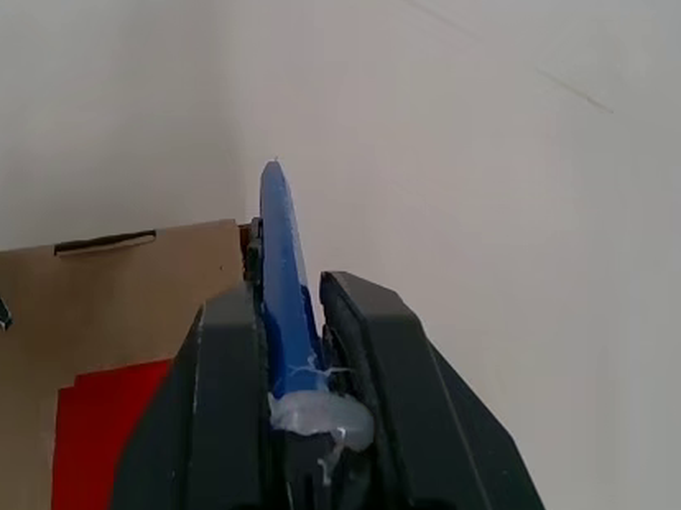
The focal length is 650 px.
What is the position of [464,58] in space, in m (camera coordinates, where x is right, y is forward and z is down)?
(0.058, 0.315, -0.093)

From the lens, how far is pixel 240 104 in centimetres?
30.1

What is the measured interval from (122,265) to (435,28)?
0.205 metres

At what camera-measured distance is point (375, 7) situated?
1.083 feet

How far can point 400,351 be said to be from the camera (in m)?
0.072

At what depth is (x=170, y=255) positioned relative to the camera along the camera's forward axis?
198 mm

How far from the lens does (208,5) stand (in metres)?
0.330

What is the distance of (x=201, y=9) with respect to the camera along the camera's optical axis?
32.9cm

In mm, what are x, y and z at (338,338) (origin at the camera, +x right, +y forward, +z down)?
(0, 80, 10)

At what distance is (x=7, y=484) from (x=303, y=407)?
14.1 cm

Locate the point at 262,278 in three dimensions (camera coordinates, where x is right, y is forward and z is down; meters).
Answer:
(-0.011, 0.093, 0.003)

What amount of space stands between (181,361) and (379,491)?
0.024 m

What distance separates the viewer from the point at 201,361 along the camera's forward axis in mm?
67

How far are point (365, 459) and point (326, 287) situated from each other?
0.031m

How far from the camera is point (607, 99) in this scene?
30.3 centimetres

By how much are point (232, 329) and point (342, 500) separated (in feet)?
0.071

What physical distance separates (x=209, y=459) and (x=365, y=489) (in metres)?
0.015

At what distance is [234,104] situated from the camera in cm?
30.1
